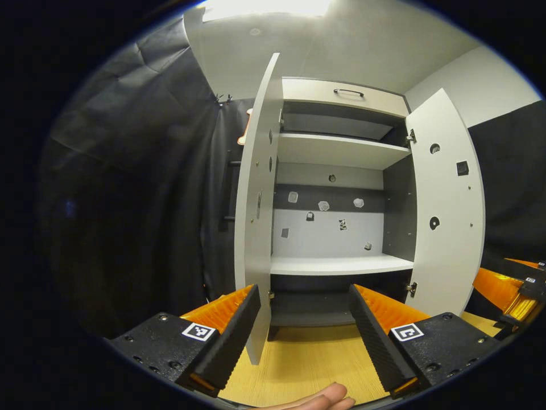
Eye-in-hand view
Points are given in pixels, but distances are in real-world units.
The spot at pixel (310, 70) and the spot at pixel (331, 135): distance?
133 cm
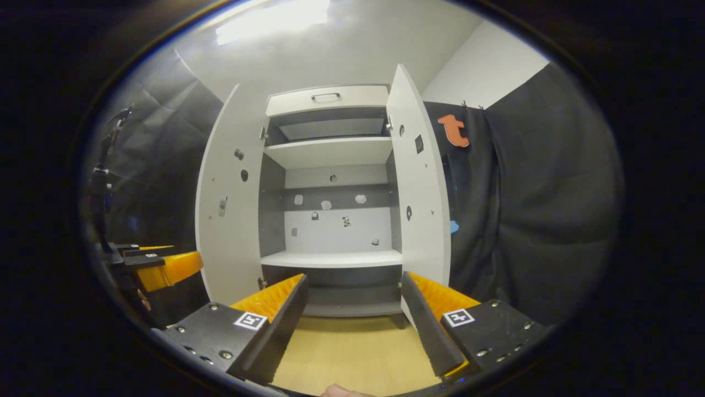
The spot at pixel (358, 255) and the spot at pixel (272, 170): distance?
49 cm
